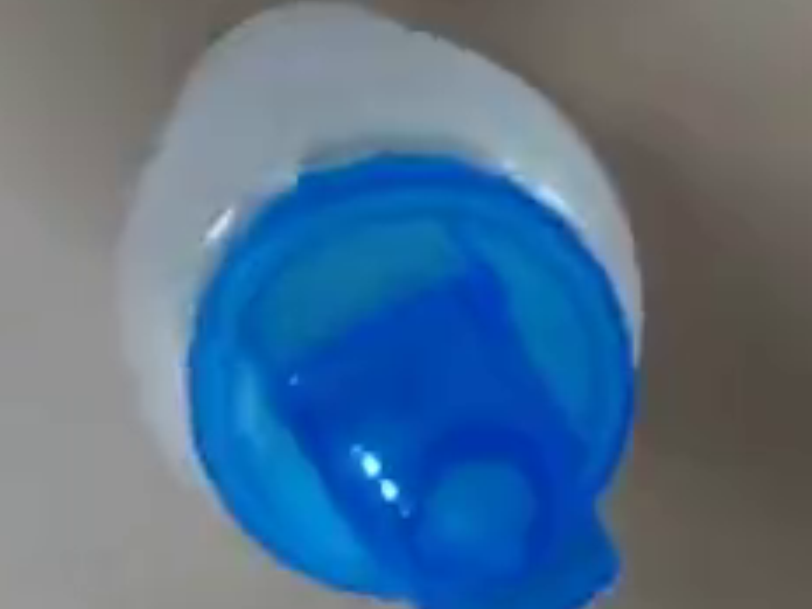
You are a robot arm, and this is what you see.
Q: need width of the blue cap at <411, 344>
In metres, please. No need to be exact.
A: 0.06
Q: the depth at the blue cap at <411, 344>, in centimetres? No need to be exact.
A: 18
